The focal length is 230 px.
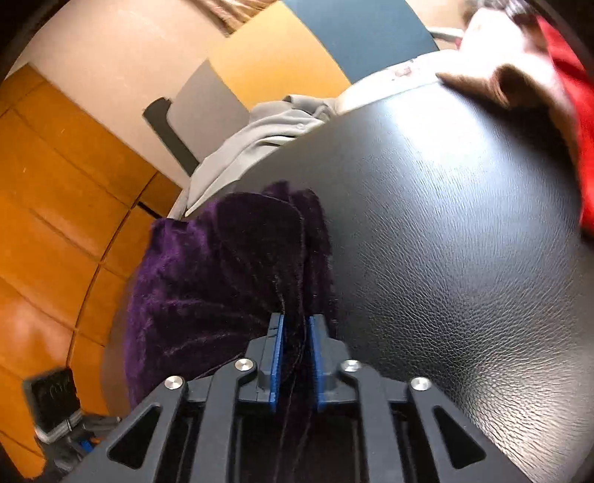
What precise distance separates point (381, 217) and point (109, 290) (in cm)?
129.8

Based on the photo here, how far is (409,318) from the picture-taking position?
0.123 metres

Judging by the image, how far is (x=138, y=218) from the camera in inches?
45.28

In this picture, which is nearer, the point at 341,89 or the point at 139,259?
the point at 341,89

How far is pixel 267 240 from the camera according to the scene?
16.7 cm

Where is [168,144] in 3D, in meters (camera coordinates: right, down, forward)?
(-0.677, -0.533, 1.015)

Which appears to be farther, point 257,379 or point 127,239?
point 127,239

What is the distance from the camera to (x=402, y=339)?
0.117 meters

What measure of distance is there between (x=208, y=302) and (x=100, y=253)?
1.230 metres

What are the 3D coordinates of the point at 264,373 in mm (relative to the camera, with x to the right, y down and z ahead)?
(-12, 47, 72)

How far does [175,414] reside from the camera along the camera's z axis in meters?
0.047

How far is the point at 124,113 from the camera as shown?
0.979 meters

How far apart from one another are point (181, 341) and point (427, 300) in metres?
0.182

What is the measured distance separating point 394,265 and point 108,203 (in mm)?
1467

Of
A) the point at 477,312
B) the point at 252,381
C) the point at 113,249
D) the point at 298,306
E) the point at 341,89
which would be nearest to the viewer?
the point at 252,381

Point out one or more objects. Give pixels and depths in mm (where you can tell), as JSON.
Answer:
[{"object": "black leather-like tabletop", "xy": [446, 242], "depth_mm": 135}, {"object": "light grey soft cloth", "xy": [256, 137]}, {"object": "tan folded cloth", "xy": [520, 74]}, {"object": "orange tiled floor", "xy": [47, 208]}]

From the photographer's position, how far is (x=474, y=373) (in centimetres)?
7.9

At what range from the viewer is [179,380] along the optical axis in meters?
0.063
